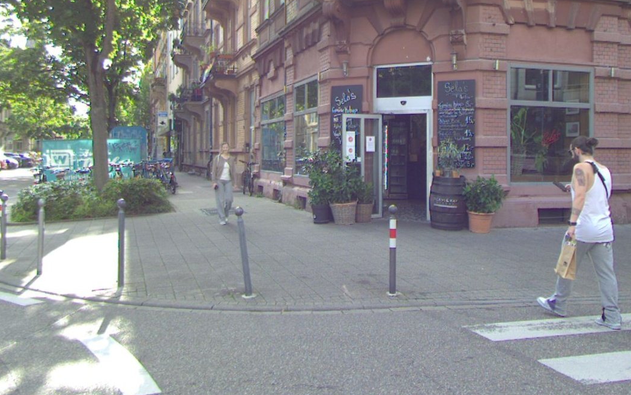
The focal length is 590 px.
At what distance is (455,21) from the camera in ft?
36.2

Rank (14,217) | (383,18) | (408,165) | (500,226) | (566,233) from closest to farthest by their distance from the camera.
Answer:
(566,233)
(500,226)
(383,18)
(14,217)
(408,165)

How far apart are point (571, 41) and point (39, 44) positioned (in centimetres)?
3133

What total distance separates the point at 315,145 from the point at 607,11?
21.7 ft

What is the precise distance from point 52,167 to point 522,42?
16.5 meters

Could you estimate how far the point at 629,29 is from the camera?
40.9 ft

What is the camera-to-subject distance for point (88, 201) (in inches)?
560

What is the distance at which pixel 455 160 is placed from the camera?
11.4 metres

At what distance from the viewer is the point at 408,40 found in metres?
11.9

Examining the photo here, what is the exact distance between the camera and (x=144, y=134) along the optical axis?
118 feet

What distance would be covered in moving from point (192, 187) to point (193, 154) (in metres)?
16.9

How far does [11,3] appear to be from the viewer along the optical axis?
45.5ft

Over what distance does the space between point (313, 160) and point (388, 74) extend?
5.82 meters

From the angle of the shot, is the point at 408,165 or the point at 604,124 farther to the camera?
the point at 408,165

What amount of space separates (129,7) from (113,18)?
112 cm

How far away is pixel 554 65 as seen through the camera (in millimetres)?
11713

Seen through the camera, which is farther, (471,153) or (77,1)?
(77,1)

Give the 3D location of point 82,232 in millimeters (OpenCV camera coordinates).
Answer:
(-4381, 622, 11094)

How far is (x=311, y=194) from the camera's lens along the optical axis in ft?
38.4

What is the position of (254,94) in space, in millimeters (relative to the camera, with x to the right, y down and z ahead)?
(-2067, -3373, 19785)

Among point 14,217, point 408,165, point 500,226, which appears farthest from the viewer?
point 408,165

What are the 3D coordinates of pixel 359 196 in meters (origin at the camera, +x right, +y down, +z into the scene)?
(0.88, -0.04, 11.97)
